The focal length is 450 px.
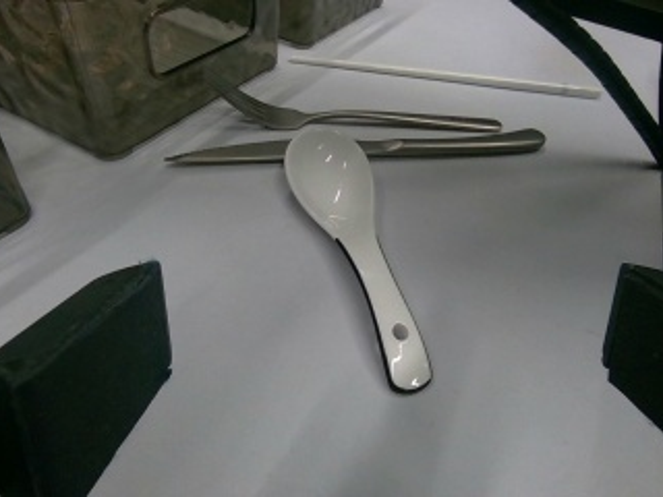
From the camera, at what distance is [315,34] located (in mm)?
345

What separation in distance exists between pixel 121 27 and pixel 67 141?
72 mm

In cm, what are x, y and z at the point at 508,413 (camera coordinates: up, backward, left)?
(-6.0, -16.0, -6.4)

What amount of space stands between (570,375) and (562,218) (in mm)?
99

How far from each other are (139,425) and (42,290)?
7.0 centimetres

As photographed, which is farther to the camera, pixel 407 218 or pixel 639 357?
pixel 407 218

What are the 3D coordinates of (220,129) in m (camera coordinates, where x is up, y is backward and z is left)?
(0.068, -0.259, 0.063)

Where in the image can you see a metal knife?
[373,148]

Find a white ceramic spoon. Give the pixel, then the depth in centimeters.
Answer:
(353, 226), 20.1 centimeters

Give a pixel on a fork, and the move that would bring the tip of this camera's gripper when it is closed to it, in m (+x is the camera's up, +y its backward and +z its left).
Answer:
(363, 117), offset (0.089, -0.166, -0.007)

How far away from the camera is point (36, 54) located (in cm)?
20.3

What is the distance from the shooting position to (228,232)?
0.20 m

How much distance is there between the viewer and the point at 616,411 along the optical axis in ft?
0.54

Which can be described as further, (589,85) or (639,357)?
(589,85)

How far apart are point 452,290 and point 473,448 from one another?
0.222 ft

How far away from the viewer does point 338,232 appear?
0.645 feet

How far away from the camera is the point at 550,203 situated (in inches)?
9.73

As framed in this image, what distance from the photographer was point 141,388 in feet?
0.26

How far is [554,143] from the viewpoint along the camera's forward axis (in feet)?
0.96

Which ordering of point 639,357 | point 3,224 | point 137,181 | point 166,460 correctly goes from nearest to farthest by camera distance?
1. point 639,357
2. point 166,460
3. point 3,224
4. point 137,181
